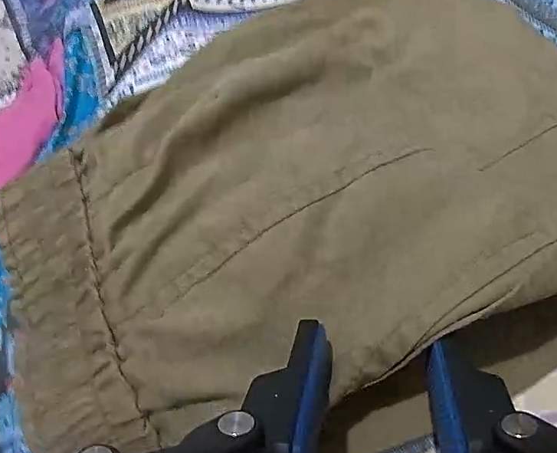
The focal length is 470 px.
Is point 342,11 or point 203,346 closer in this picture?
point 203,346

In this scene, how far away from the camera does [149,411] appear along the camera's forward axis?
140 mm

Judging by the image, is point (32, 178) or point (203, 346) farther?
point (32, 178)

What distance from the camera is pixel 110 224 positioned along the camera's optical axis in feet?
0.599

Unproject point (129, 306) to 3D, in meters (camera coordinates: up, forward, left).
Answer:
(-0.028, 0.160, 0.054)

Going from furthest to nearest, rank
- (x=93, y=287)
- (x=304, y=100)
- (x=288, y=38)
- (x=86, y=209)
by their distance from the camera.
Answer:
(x=288, y=38) > (x=304, y=100) > (x=86, y=209) > (x=93, y=287)

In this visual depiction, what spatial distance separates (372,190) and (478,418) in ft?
0.325

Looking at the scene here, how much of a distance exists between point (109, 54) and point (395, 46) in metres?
0.238

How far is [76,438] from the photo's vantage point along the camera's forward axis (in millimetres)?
133

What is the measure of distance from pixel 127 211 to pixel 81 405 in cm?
7.8

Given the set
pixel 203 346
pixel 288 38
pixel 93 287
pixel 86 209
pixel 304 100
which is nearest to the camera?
pixel 203 346

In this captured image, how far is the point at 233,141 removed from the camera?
0.673 ft

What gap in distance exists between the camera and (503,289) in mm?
118

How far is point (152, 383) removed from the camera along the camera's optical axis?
0.142 m

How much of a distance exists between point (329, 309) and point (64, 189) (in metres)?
0.138

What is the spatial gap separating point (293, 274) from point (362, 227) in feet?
0.090

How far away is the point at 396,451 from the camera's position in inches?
4.90

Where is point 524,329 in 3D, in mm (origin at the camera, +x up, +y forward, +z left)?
(-34, 135, -78)

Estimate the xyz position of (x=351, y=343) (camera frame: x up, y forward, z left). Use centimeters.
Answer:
(-3.2, 12.5, -1.9)

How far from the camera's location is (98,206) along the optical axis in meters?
0.192

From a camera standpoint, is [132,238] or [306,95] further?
[306,95]

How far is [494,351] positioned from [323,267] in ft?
0.198

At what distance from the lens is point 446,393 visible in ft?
0.284
